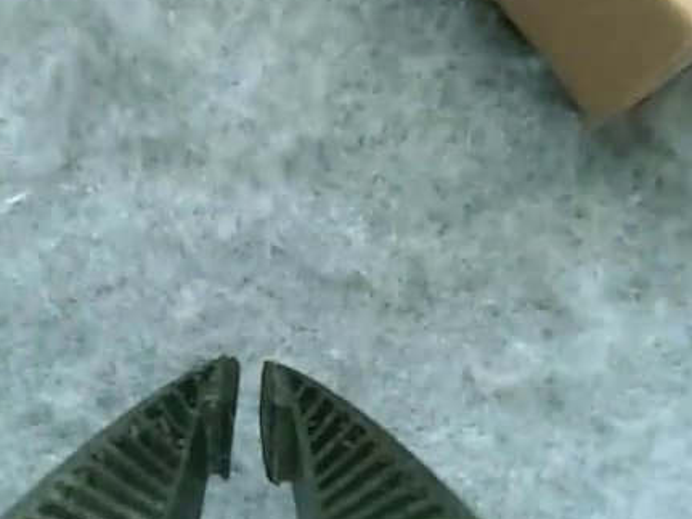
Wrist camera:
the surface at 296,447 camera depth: 10.8 centimetres.
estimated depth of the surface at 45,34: 14.3 centimetres.
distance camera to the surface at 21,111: 14.1 centimetres.
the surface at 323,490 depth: 9.5 centimetres.
